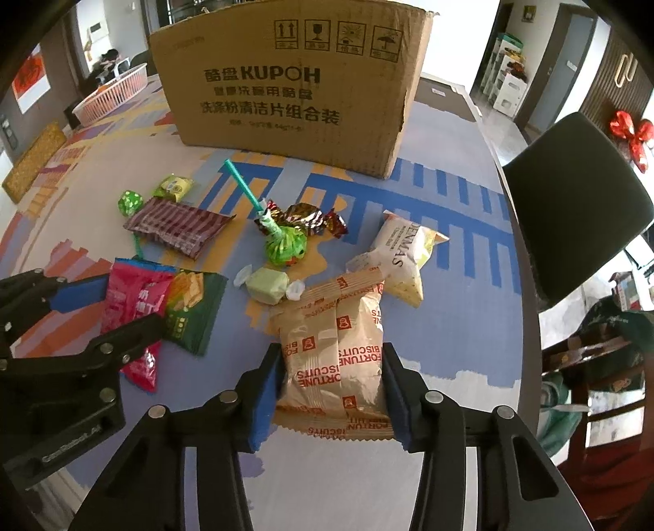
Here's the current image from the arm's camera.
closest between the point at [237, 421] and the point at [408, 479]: The point at [237, 421]
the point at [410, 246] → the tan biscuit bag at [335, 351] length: 8cm
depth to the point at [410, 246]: 14cm
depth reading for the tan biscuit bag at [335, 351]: 10cm
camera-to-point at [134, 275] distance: 12cm
